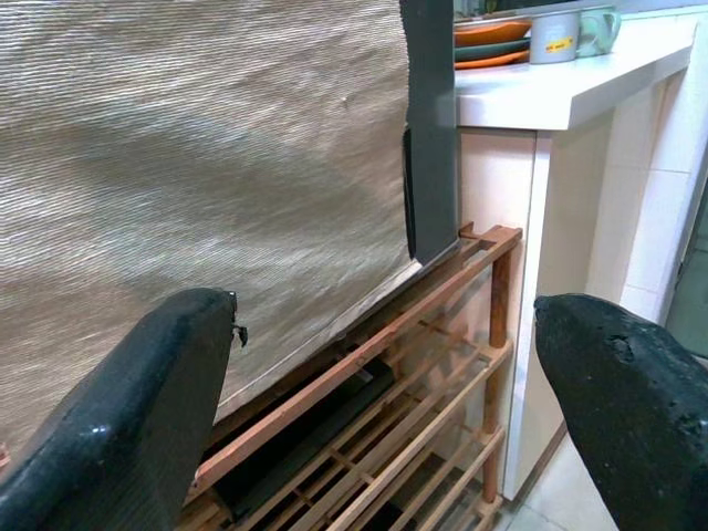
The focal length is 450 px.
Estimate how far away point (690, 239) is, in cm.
98.2
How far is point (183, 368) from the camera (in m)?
0.07
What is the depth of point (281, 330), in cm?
32.4
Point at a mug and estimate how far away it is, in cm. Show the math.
Position in the image: (553, 35)
Endpoints: (531, 38), (578, 38)
Span in pixels = 578 - 531 = 47 px
True span ~ 8.3 cm
Distance = focal length * true span / span in pixels = 450 * 8.3 / 47 = 79.5 cm
